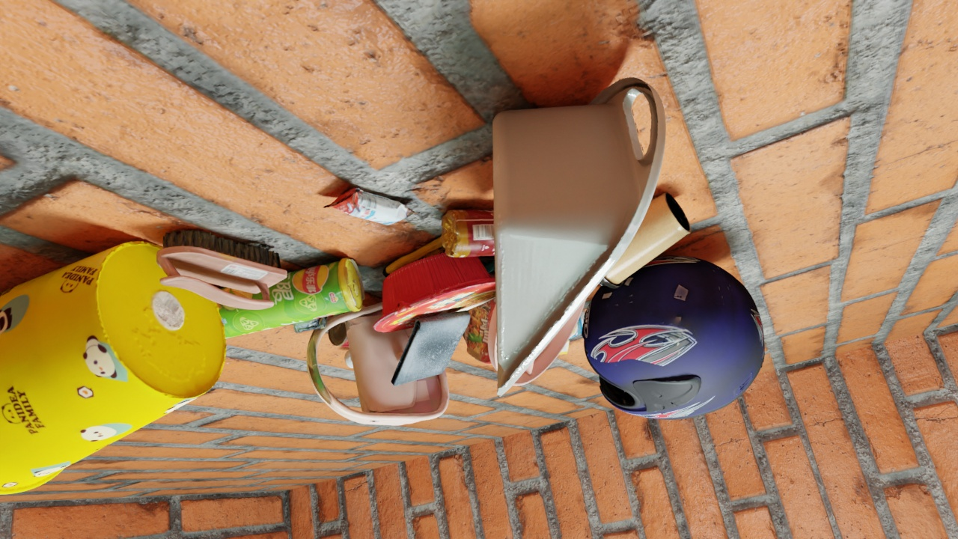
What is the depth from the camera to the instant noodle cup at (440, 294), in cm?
93.9
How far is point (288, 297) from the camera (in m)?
0.86
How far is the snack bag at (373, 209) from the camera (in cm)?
75.6
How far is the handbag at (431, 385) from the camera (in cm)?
100.6
